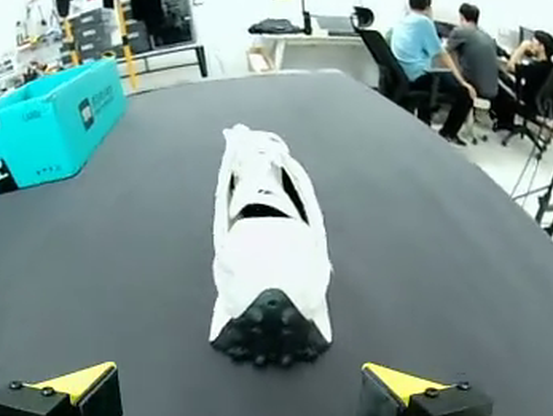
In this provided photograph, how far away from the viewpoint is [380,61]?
2220 mm

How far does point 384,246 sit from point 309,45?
296.3cm

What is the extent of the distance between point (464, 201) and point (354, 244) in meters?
0.199

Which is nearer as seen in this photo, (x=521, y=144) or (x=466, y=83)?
(x=466, y=83)

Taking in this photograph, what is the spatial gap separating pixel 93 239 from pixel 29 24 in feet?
12.192

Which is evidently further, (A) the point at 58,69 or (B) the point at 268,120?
(A) the point at 58,69

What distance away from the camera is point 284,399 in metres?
0.206

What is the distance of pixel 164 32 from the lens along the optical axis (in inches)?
96.56

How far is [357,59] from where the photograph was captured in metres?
3.055

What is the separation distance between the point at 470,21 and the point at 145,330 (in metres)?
3.164

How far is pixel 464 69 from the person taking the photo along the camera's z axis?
2344 mm

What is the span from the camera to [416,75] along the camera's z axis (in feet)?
7.146

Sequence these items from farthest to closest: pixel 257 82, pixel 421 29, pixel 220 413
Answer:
pixel 421 29 > pixel 257 82 > pixel 220 413

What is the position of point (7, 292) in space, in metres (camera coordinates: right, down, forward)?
(-0.300, 0.088, 0.280)

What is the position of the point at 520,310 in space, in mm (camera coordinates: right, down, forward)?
(245, 91, 258)

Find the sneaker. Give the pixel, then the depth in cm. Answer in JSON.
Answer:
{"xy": [268, 244], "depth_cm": 20.7}

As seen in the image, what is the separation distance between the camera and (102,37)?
2361 millimetres

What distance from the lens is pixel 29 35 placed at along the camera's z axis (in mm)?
2497
